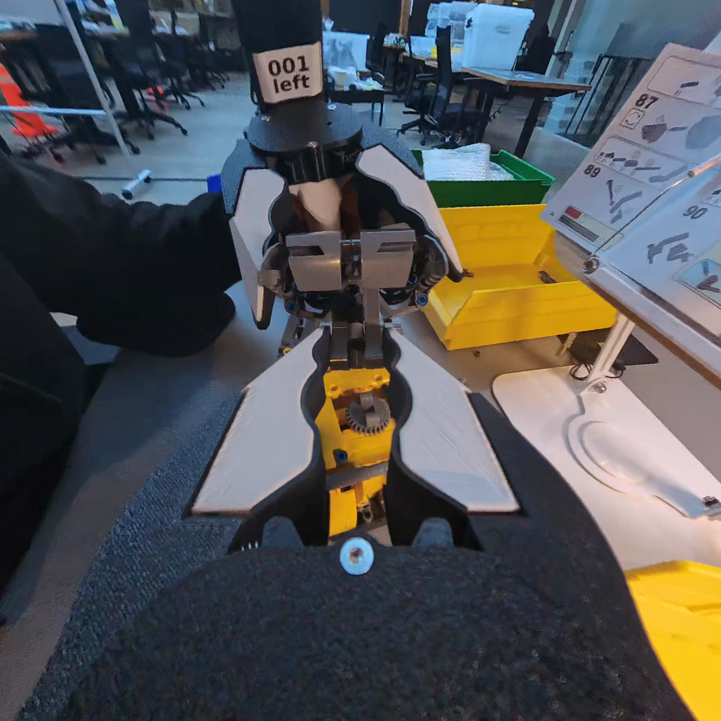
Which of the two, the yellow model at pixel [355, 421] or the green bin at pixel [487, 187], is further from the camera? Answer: The green bin.
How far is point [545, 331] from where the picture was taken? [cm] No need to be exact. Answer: 41 centimetres.
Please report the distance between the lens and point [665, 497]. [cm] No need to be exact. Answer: 27 centimetres.
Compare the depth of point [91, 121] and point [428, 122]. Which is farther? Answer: Point [428, 122].
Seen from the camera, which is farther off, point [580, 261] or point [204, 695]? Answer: Point [580, 261].
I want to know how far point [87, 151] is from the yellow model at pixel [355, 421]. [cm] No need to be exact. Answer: 434 centimetres.
